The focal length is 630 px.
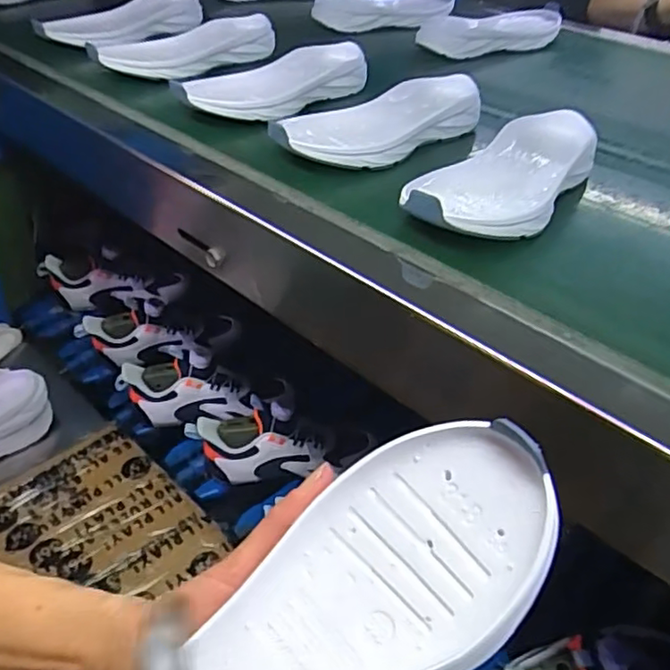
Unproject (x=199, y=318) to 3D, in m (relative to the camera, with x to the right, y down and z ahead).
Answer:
(-0.199, -0.024, 0.932)

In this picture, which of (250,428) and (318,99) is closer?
(318,99)

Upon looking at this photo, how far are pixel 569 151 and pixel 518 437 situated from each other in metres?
0.332

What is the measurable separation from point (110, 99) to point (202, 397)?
1.197 feet

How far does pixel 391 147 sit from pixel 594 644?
45.7cm

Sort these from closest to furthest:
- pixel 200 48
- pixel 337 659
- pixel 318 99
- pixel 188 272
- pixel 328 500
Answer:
pixel 337 659
pixel 328 500
pixel 318 99
pixel 200 48
pixel 188 272

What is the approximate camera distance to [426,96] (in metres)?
0.600

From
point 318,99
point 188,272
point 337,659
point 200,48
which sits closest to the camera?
point 337,659

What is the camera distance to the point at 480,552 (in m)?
0.248

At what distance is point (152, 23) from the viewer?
79.4cm

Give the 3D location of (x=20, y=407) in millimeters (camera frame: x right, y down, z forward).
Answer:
(-366, 85, 736)

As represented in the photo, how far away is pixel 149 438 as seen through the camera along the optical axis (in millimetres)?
846

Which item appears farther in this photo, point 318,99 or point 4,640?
point 318,99

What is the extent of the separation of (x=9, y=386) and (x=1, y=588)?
1.760ft

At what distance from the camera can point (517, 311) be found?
37.6 centimetres

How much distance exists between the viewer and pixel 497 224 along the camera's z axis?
41.7 centimetres

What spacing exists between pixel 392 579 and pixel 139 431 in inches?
25.63

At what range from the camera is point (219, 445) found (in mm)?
736

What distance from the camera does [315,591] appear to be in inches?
10.39

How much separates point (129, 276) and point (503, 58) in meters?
0.632

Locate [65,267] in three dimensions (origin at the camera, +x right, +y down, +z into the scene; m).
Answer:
(-0.422, -0.106, 0.993)

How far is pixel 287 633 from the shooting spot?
0.259 m
